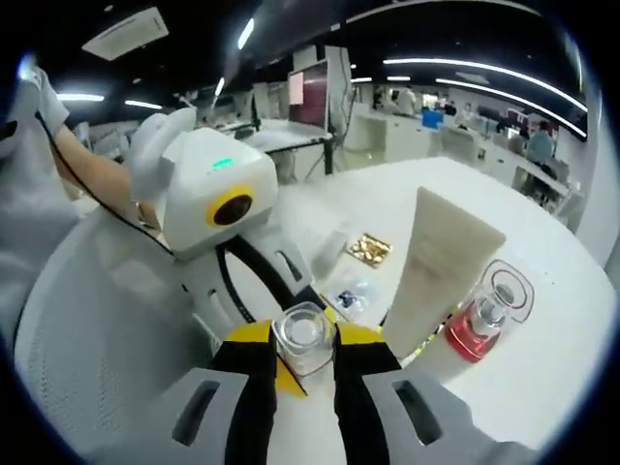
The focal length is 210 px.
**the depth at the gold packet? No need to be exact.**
35 centimetres.

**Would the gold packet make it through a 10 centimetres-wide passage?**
Yes.

